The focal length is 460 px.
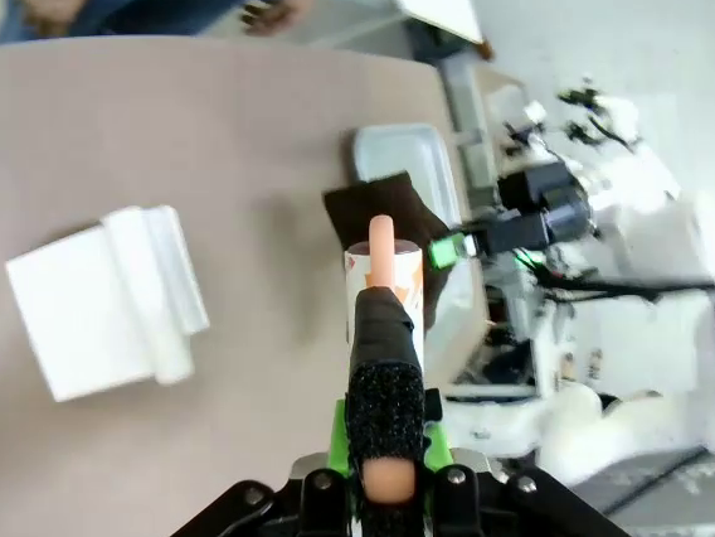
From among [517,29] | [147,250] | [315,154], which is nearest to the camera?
[147,250]

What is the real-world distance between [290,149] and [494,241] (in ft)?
0.805

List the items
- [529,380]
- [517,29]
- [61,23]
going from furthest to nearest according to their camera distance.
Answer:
1. [517,29]
2. [529,380]
3. [61,23]

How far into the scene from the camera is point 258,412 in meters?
0.429

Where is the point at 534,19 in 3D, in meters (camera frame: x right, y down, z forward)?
(1.355, -1.907, 2.970)

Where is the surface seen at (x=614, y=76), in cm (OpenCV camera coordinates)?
(188.8, -141.5, 278.7)

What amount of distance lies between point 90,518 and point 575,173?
56.2cm

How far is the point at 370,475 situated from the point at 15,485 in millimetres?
284

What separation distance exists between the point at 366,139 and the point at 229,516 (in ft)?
1.909

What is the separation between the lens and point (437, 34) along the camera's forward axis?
3175 millimetres

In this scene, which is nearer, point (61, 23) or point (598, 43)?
point (61, 23)

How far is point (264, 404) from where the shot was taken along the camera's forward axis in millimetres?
436

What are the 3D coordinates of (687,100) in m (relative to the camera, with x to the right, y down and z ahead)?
(2.366, -1.215, 2.515)

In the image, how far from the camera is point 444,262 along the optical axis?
0.413 m

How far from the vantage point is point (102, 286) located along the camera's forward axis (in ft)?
0.845

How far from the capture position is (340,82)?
23.41 inches

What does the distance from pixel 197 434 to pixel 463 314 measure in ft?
1.889

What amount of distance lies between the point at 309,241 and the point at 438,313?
35.9 cm

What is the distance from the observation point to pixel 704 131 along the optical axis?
8.233 ft

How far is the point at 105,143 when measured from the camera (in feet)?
1.026

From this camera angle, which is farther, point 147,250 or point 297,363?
point 297,363

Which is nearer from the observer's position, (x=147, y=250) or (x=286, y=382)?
(x=147, y=250)

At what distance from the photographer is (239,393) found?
0.412 m
